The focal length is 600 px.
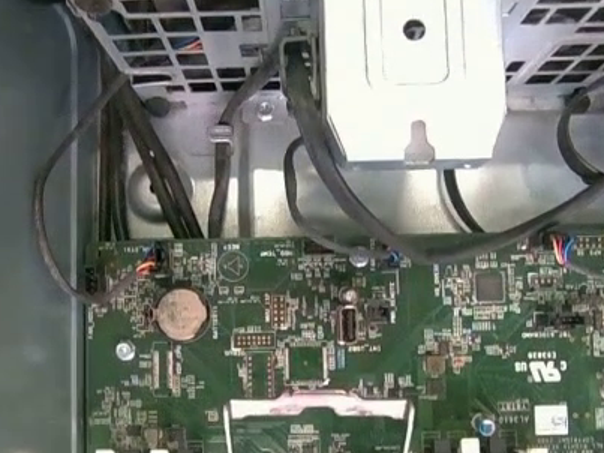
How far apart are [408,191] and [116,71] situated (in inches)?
5.04

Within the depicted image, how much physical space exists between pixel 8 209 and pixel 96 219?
71mm

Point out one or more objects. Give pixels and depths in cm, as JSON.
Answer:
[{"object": "cpu cover", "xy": [322, 407], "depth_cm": 23.1}, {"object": "green circuit board", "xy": [481, 303], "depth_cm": 23.8}, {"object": "metal cage", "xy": [423, 33], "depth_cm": 16.7}]

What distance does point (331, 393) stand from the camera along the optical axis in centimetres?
23.2

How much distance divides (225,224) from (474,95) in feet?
0.413

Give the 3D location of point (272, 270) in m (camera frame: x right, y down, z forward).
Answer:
(-0.012, 0.018, 0.239)

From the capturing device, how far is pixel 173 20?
194mm

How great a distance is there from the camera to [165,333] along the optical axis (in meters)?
0.228

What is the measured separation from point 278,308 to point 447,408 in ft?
0.255

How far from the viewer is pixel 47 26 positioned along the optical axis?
0.219 m

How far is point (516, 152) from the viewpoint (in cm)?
26.1

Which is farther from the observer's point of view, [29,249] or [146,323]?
[146,323]

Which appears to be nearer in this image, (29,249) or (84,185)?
(29,249)

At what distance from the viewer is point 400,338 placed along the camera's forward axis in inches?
9.26

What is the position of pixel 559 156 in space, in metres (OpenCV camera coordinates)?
(0.110, -0.029, 0.260)

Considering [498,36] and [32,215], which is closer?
[498,36]

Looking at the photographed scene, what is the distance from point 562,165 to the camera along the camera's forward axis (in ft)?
0.852

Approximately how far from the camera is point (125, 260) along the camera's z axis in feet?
0.783
